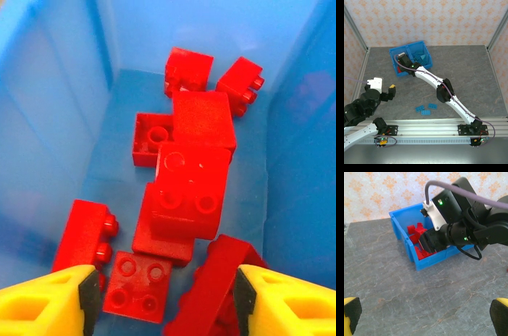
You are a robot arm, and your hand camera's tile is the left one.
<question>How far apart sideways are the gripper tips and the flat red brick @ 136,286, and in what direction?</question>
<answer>1.6 cm left</answer>
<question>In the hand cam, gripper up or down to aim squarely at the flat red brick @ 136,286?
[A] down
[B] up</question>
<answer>A</answer>
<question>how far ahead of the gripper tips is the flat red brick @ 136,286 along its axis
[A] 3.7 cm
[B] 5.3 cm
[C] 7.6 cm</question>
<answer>A</answer>
